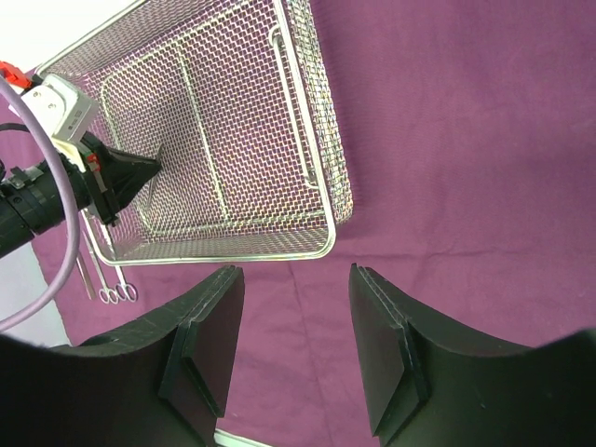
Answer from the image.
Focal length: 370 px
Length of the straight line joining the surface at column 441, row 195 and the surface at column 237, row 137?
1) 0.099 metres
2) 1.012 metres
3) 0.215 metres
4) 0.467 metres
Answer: 3
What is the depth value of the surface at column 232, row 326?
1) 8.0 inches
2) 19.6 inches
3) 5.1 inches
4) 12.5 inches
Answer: 3
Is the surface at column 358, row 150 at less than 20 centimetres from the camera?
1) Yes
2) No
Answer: 2
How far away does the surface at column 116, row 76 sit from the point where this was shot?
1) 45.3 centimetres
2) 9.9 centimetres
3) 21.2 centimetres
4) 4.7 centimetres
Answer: 1
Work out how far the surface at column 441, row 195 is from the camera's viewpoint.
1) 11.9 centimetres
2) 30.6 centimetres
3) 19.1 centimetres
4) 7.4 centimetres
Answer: 2
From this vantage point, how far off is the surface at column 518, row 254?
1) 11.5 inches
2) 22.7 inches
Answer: 1
